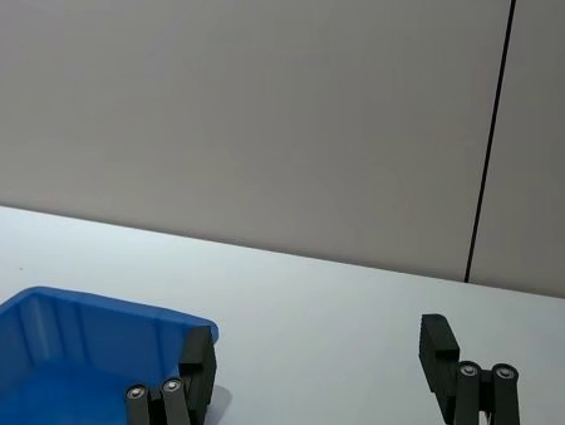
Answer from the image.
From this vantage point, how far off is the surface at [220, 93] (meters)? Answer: 0.589 metres
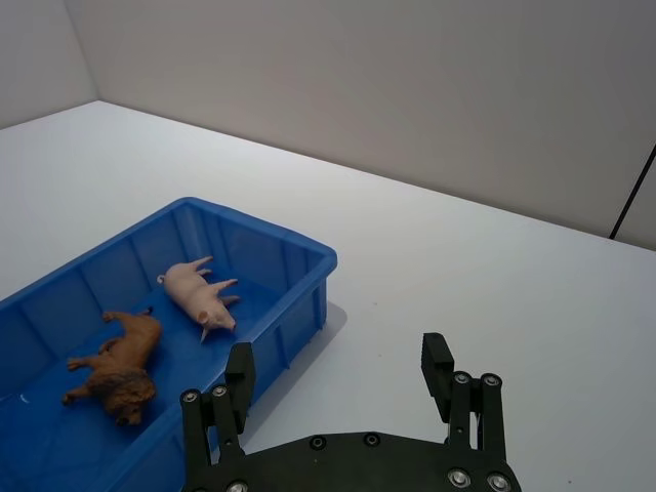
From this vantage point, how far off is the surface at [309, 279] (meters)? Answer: 0.291 metres
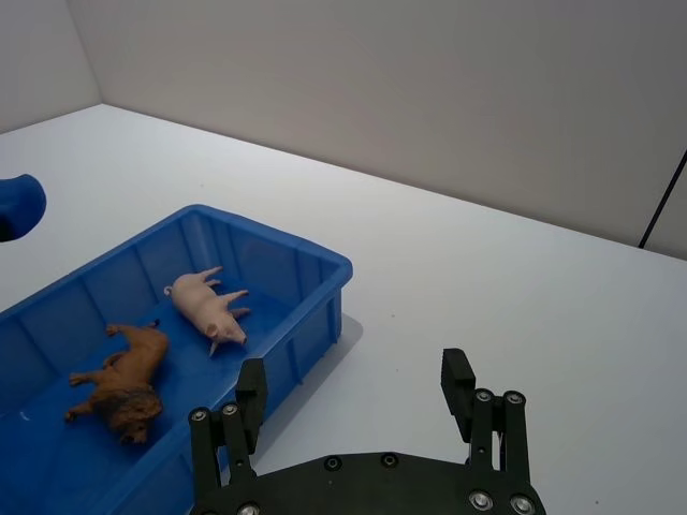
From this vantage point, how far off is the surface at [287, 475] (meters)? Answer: 0.108 metres
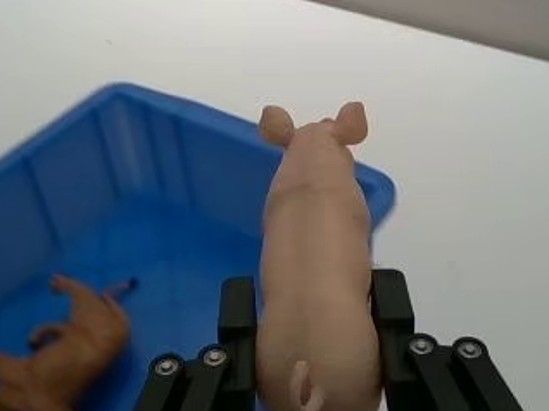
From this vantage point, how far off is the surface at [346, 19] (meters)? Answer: 0.556 metres
